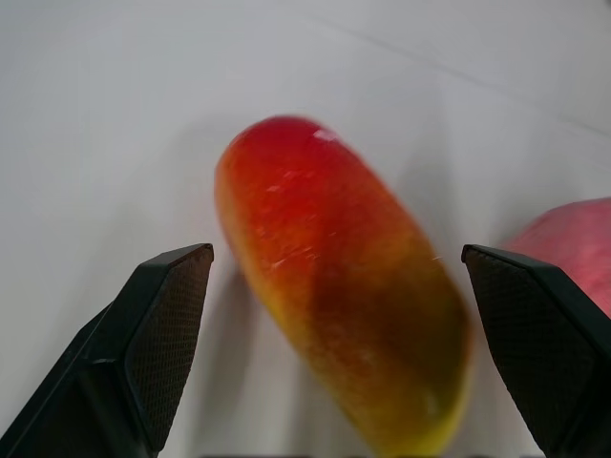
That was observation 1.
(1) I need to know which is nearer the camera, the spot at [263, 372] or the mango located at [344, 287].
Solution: The mango located at [344, 287]
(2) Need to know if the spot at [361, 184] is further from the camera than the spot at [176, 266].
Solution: Yes
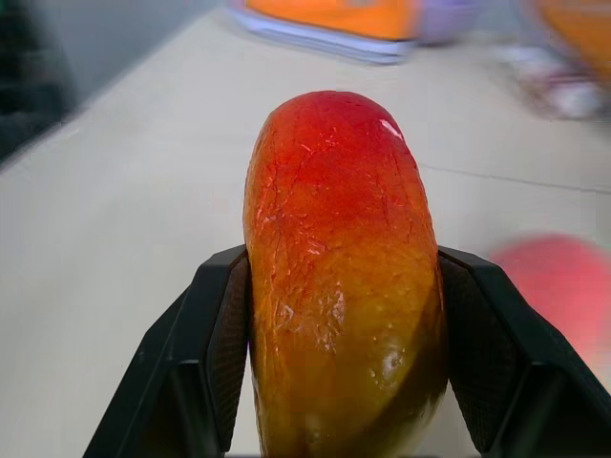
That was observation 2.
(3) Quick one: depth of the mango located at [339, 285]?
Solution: 0.069 m
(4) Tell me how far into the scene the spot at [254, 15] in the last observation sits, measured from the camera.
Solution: 0.488 m
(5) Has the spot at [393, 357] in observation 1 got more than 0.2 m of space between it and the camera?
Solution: No
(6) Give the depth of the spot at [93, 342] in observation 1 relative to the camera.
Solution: 0.060 m
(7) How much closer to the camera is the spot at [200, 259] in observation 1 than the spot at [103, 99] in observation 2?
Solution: 0.254 m
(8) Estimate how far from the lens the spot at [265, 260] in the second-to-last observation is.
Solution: 0.100 m
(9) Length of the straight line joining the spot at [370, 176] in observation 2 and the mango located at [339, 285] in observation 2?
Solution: 0.028 m
